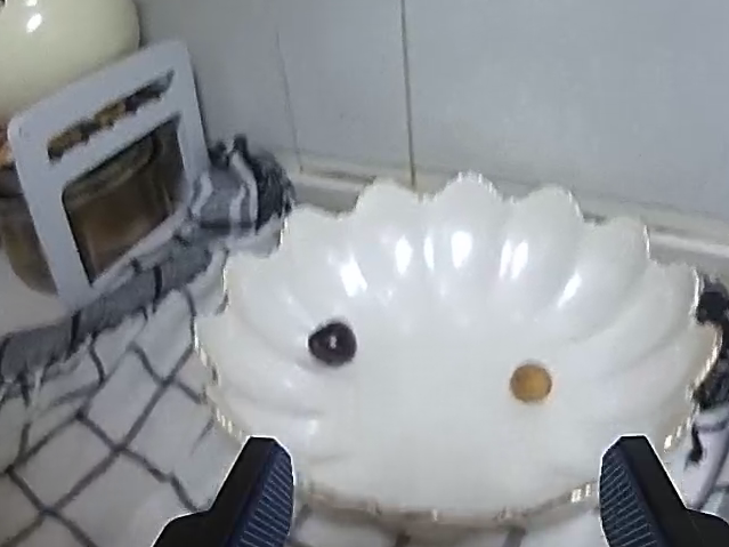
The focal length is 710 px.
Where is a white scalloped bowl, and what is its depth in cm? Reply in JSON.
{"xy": [454, 343], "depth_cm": 44.7}
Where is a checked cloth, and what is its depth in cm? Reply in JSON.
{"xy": [15, 504], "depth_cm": 33.8}
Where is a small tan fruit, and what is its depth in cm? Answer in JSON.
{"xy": [531, 383], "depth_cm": 39.2}
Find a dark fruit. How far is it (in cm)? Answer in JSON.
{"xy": [330, 343], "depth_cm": 42.0}
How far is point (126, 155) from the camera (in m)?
0.504
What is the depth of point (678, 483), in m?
0.352
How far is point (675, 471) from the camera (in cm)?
36.0
